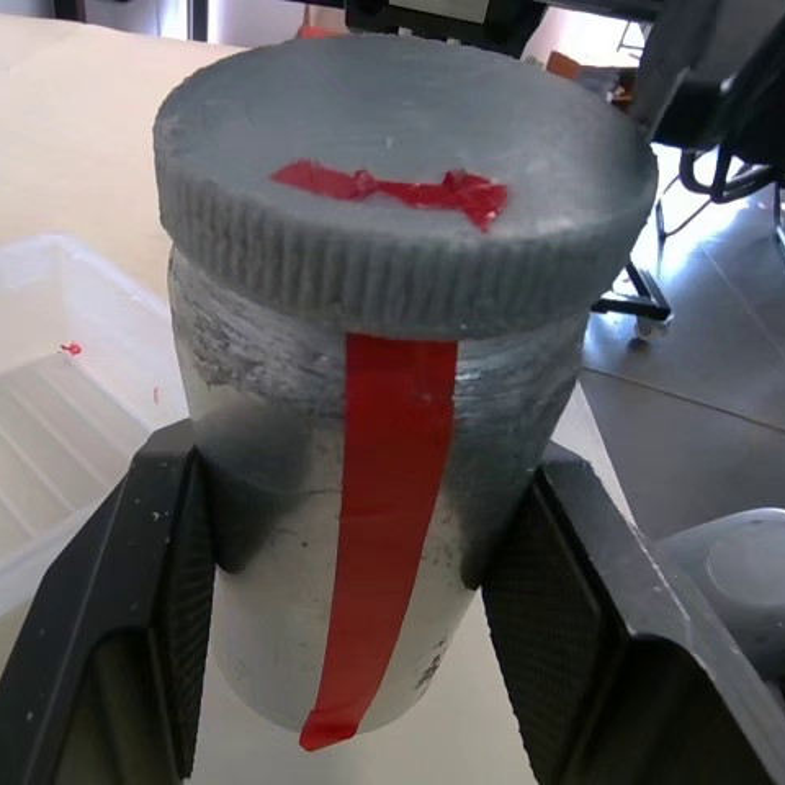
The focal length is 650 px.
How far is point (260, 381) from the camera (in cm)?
6.2
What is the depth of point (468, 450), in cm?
6.2
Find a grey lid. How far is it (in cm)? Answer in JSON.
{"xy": [412, 110], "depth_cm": 6.6}
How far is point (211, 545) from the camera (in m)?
0.085
